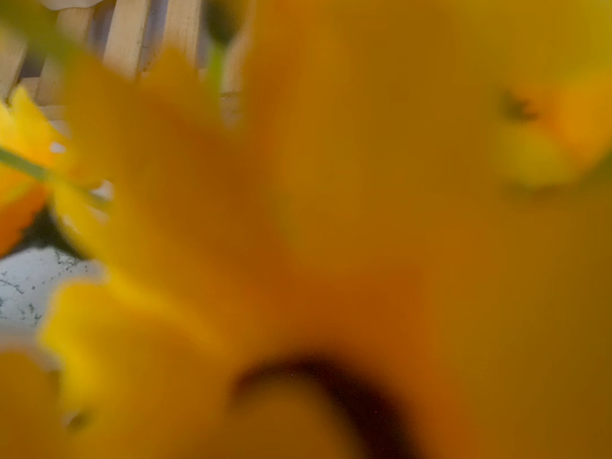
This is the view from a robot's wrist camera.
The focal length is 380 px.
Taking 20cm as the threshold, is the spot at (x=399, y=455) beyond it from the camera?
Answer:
No
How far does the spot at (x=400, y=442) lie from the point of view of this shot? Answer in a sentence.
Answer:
The camera is separated from the spot at (x=400, y=442) by 7.9cm.
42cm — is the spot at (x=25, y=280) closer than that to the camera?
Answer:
Yes
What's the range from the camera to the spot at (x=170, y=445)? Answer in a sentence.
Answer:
The photo places the spot at (x=170, y=445) at a depth of 6.7cm.
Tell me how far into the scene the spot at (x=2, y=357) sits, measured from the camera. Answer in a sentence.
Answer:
The z-distance from the camera to the spot at (x=2, y=357) is 6.1cm.
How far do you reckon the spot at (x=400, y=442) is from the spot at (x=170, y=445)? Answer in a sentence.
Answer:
Between the spot at (x=400, y=442) and the spot at (x=170, y=445), the distance is 4.4cm.
